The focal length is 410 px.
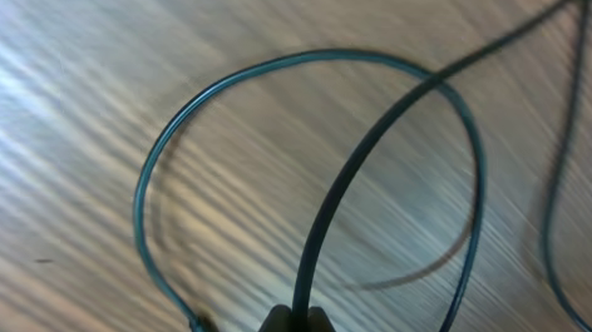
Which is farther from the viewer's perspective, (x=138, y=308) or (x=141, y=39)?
(x=138, y=308)

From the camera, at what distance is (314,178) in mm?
163

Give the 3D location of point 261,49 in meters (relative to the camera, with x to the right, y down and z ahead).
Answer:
(-0.012, -0.040, 0.142)

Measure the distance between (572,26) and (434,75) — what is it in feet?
0.182

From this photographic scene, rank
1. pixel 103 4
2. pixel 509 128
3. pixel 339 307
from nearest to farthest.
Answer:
pixel 103 4
pixel 509 128
pixel 339 307

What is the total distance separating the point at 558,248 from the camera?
0.629ft

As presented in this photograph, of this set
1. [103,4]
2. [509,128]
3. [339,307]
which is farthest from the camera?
[339,307]

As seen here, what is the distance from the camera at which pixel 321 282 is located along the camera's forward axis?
0.596ft

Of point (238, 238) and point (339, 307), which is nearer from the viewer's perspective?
point (238, 238)

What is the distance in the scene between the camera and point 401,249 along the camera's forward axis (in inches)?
7.11

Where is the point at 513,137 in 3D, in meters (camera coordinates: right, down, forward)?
(0.090, -0.012, 0.166)

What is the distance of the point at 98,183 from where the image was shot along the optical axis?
15.3 cm

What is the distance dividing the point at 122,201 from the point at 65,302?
56 millimetres

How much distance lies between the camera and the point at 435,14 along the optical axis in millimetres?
145

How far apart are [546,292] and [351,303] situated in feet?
0.334

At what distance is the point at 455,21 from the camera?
0.147m

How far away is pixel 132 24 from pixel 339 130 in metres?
0.080

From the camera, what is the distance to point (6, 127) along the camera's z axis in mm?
142

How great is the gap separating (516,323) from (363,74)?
0.519ft

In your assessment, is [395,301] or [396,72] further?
[395,301]

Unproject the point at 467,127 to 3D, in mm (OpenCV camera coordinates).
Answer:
(69, -15, 162)

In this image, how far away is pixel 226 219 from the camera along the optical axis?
0.165 m

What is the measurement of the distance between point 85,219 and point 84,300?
0.129ft
